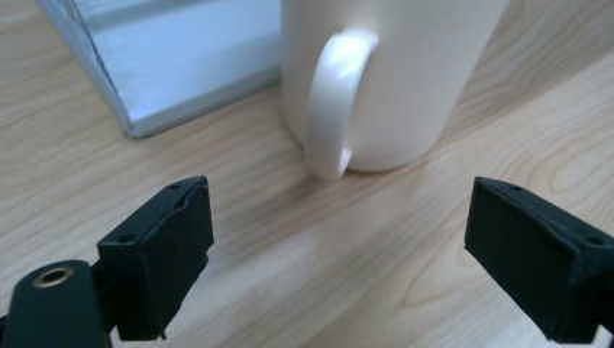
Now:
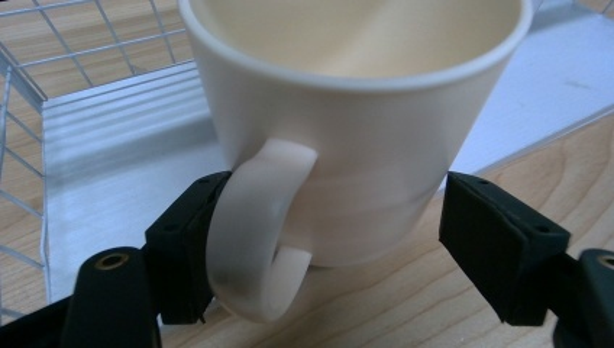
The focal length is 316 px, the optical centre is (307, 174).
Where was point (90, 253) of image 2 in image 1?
[136, 63]
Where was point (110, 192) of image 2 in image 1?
[142, 30]
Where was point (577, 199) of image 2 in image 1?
[497, 34]
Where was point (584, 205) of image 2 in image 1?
[502, 37]
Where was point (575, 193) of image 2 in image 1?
[496, 31]
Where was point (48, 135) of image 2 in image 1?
[78, 0]
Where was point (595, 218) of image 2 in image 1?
[509, 44]
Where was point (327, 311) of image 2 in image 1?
hidden
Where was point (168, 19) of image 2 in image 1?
out of view
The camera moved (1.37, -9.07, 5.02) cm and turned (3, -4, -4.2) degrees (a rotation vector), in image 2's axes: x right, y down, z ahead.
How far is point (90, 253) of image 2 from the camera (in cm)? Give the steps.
Same point in image 1: (136, 63)
Lens distortion: small
Without the rotation = (136, 63) rotated by (-3, 4, 4.2) degrees = (174, 74)
Disparity in y = 74 - 253 = -179 px
Pixels from centre = 74 - 174 = -100 px
Depth = (focal length * move down - pixels from centre * move ahead) / disparity = (316 * (-9.07) - (-100) * 5.02) / (-179) = (-2866.12 - (-502)) / (-179) = -2364.12 / (-179) = 13.2 cm
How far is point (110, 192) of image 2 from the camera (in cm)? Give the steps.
Same point in image 1: (142, 30)
Lens distortion: small
Without the rotation = (142, 30) rotated by (-3, 4, 4.2) degrees = (182, 43)
Disparity in y = 43 - 192 = -149 px
Pixels from centre = 43 - 174 = -131 px
Depth = (focal length * move down - pixels from centre * move ahead) / disparity = (316 * (-9.07) - (-131) * 5.02) / (-149) = (-2866.12 - (-657.62)) / (-149) = -2208.5 / (-149) = 14.8 cm
